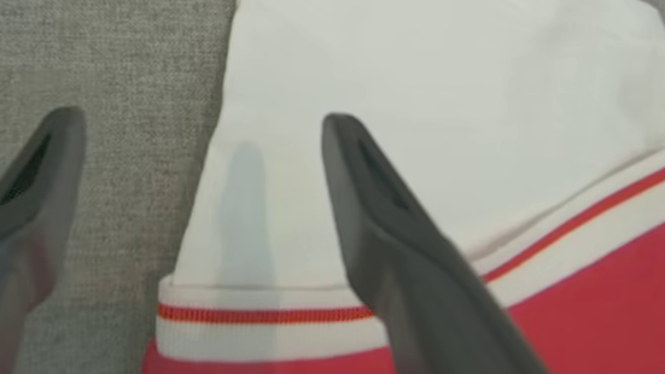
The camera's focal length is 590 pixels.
<question>How far away does the spot at (290, 326) sit from the point where this was shot in centimetres? Roughly is fine. Format: JSON</question>
<answer>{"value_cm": 14}</answer>
<question>please estimate depth for the spot at (433, 337)
[centimetres] Roughly is fine. Format: JSON</question>
<answer>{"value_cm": 7}</answer>
<question>Judging from the image, how far is the spot at (258, 332) from the spot at (223, 115) in centimetres? Roughly is fine. Format: JSON</question>
<answer>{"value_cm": 5}</answer>
<question>Depth to the spot at (313, 29), please. [centimetres] Roughly is fine. Format: JSON</question>
<answer>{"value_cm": 16}</answer>
